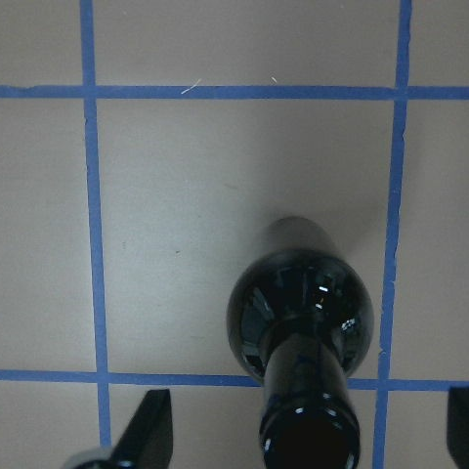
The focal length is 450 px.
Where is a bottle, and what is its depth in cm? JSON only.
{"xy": [300, 312], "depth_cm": 19.5}
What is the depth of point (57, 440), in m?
0.405
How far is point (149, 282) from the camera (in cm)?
37.8
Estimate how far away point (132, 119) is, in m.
0.355
